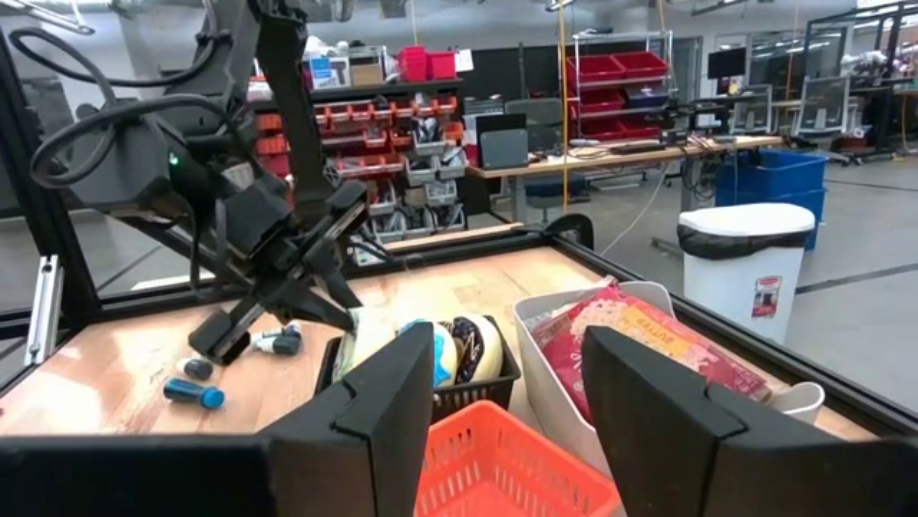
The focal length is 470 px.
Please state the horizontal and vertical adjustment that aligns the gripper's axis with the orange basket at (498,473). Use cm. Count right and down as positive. 1.2, 17.3
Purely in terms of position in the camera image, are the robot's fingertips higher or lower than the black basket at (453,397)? higher
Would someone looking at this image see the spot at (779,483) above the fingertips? no
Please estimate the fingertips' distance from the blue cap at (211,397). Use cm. 40.1
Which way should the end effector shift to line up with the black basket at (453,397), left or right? left
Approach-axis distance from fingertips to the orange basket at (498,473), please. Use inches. 5.2
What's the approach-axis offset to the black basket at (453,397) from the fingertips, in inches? 7.1
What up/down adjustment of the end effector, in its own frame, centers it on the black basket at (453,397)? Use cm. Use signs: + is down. 15.0
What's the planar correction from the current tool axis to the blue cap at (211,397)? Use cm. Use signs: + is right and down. -23.7, 20.4
